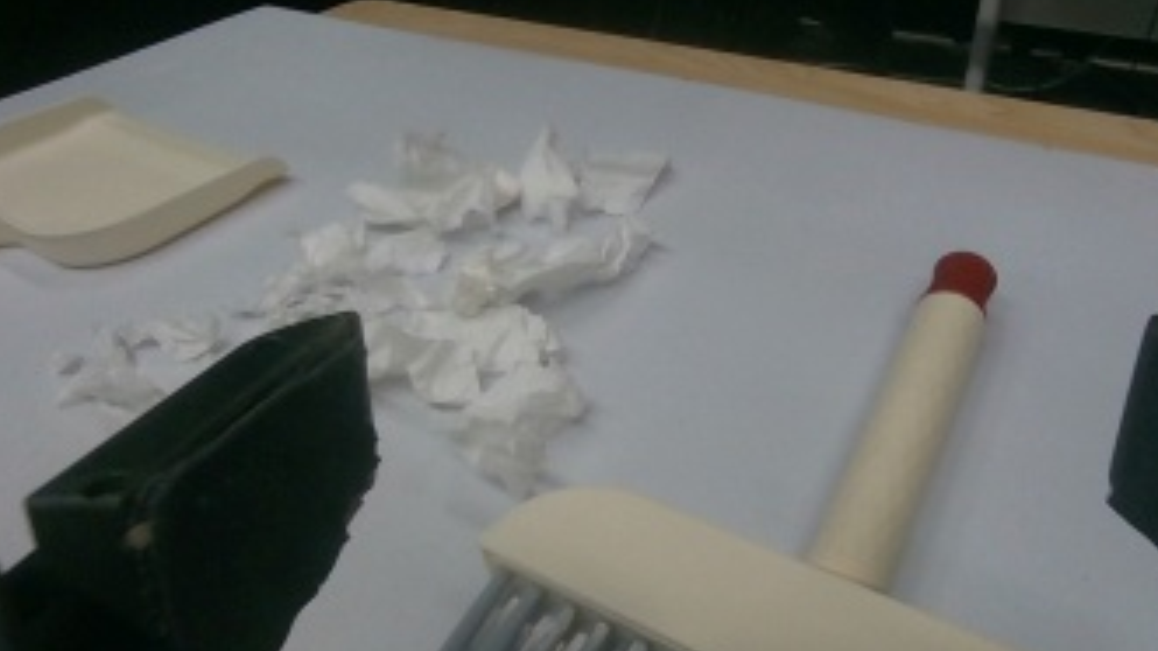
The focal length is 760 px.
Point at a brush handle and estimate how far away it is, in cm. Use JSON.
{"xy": [872, 505], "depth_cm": 20.5}
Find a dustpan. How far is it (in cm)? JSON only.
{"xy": [78, 187], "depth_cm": 38.4}
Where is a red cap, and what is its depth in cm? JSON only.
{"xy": [967, 274], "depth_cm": 25.8}
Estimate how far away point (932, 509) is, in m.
0.21
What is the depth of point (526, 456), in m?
0.22
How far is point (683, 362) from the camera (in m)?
0.26
